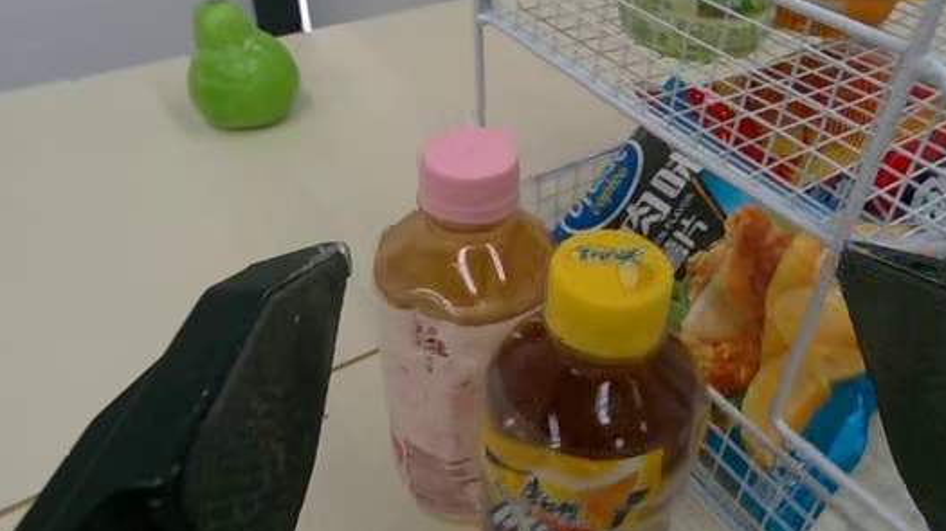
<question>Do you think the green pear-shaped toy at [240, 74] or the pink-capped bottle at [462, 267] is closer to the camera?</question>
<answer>Closer: the pink-capped bottle</answer>
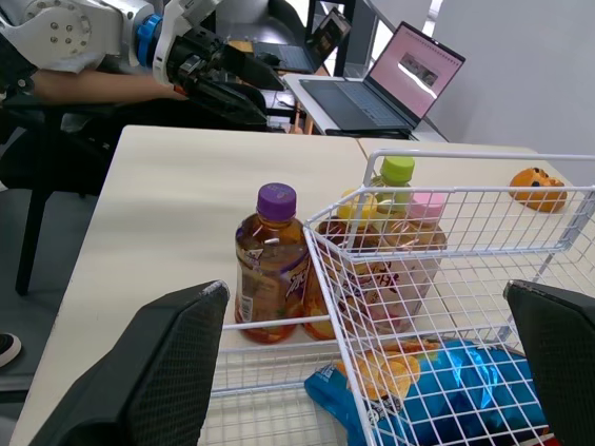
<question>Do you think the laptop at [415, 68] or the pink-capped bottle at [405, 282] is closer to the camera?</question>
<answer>Closer: the pink-capped bottle</answer>
